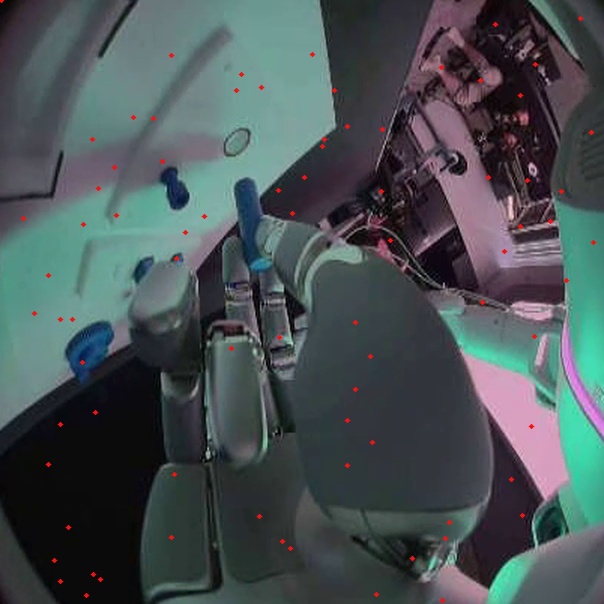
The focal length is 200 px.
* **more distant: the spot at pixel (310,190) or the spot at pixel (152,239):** the spot at pixel (310,190)
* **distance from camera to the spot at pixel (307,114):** 153 mm
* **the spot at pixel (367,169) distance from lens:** 434 mm
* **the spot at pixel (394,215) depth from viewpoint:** 533 mm
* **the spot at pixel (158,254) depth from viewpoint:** 162 mm
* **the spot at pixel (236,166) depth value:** 150 mm
